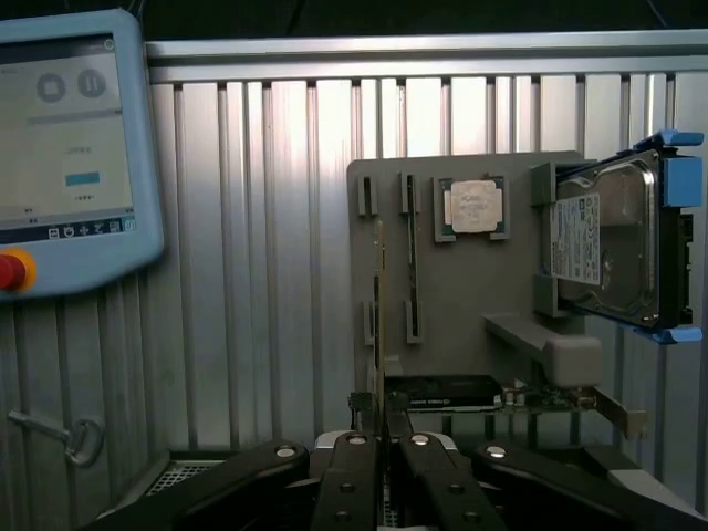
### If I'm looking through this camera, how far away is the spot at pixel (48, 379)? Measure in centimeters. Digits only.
39.9

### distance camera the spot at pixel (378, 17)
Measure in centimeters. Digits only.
112.0

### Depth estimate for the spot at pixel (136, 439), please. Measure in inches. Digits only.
15.9

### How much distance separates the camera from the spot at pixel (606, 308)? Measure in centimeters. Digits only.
28.4

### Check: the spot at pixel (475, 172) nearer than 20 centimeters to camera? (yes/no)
no

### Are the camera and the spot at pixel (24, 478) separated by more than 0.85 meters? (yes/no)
no

